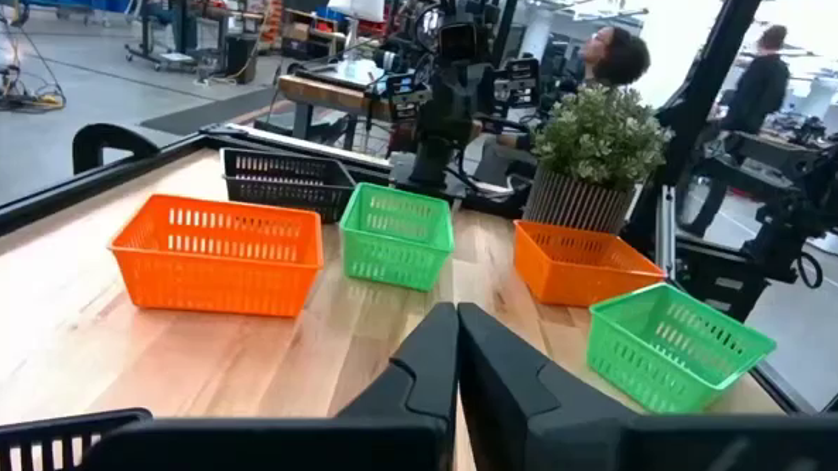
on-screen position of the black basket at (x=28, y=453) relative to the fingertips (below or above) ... below
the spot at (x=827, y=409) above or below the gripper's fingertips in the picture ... below
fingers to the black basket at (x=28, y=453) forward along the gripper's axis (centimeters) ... 6.2
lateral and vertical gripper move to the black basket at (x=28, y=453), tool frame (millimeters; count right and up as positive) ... (-186, -101)
